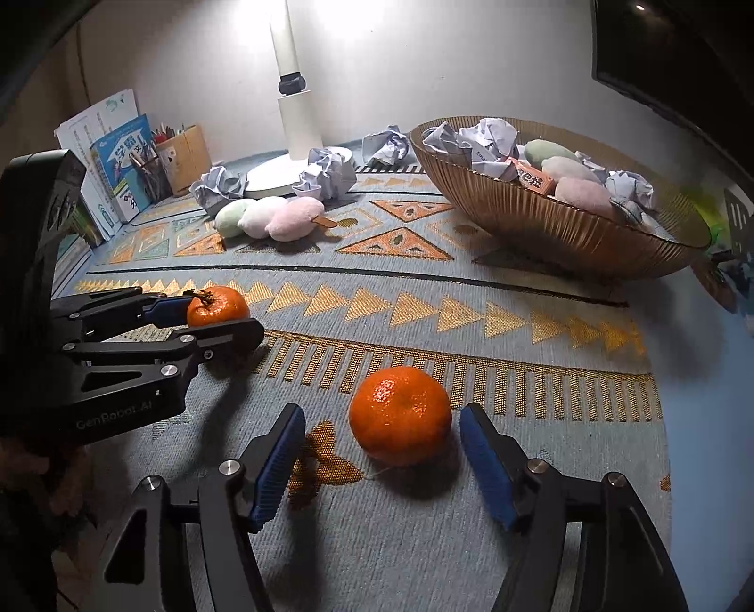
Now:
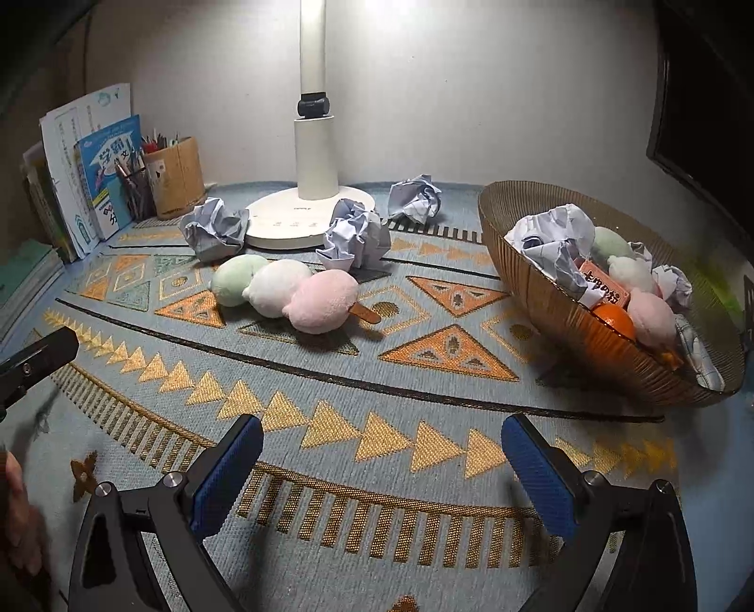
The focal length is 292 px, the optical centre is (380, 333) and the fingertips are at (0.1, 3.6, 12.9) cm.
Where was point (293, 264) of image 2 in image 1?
[275, 199]
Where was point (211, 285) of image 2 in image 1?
[215, 223]
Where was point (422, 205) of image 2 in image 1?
[388, 149]
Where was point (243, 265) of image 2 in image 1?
[238, 204]
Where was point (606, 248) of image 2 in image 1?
[539, 154]
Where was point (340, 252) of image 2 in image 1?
[310, 185]
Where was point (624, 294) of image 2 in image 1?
[550, 180]
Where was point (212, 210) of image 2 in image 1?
[217, 176]
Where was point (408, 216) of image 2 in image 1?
[379, 160]
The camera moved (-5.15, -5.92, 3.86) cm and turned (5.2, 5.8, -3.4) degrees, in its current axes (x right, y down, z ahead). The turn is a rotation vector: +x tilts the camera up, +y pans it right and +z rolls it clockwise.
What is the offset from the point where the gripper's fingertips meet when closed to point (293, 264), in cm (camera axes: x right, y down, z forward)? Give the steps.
In image 1: (275, 199)
Lens distortion: too large to triangulate
Estimated depth ~ 19.1 cm
Right of the camera ~ -6.0 cm
Down from the camera ~ -4.8 cm
Offset = (right, down, depth) - fingertips = (-6.0, -4.8, 19.1) - (0.1, 3.6, 12.9) = (-6.1, -8.4, 6.2) cm
Between the fingers? no
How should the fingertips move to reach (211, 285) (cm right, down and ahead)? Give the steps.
In image 1: (215, 223)
Lens distortion: too large to triangulate
Estimated depth ~ 18.5 cm
Right of the camera ~ -12.4 cm
Down from the camera ~ -3.5 cm
Offset = (right, down, depth) - fingertips = (-12.4, -3.5, 18.5) - (0.1, 3.6, 12.9) = (-12.5, -7.1, 5.6) cm
Between the fingers? no
